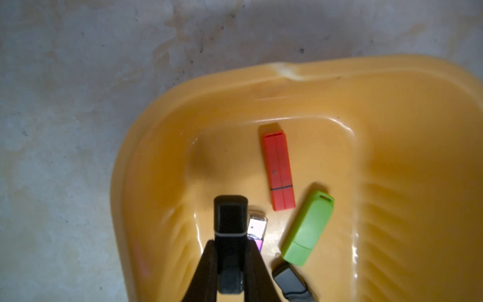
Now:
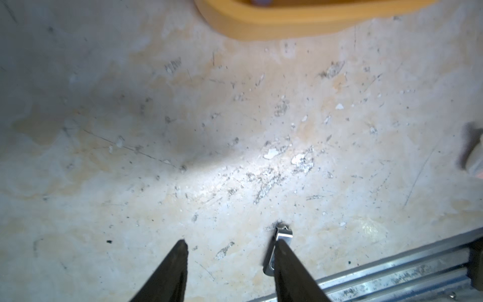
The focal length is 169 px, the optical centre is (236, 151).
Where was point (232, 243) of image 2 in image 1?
out of view
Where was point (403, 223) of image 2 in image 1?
out of view
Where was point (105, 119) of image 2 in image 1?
out of view
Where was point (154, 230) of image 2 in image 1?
out of view
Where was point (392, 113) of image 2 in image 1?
out of view
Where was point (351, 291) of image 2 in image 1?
out of view
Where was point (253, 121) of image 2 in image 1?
out of view
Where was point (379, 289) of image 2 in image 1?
out of view
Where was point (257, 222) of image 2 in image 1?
out of view
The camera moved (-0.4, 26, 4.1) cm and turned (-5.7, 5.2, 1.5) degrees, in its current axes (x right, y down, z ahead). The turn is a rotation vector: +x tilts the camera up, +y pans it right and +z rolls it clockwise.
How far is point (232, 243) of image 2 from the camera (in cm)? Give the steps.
Same point in image 1: out of view, so can't triangulate
Depth by eye ~ 18.6 cm
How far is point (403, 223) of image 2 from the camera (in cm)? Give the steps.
Same point in image 1: out of view, so can't triangulate
Depth by eye ~ 20.2 cm
